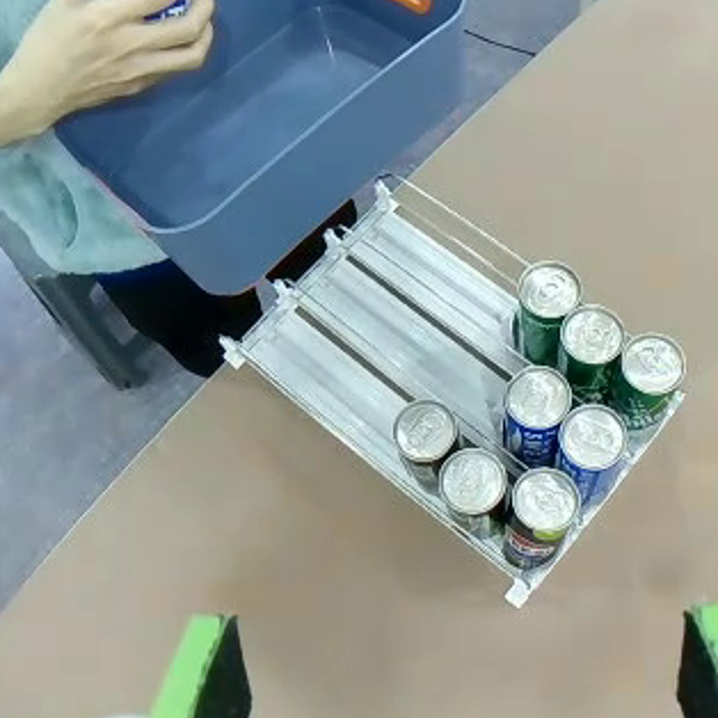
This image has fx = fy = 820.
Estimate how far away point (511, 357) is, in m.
0.787
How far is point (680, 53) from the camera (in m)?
0.930
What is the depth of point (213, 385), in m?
0.795
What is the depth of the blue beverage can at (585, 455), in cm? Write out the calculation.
True span ≈ 5.0 cm
Edges: (559, 455), (625, 455)
Span in pixels = 625 - 559 = 66 px
Distance from the camera = focal length · true span / span in pixels = 820 · 5.0 / 66 = 62.1 cm
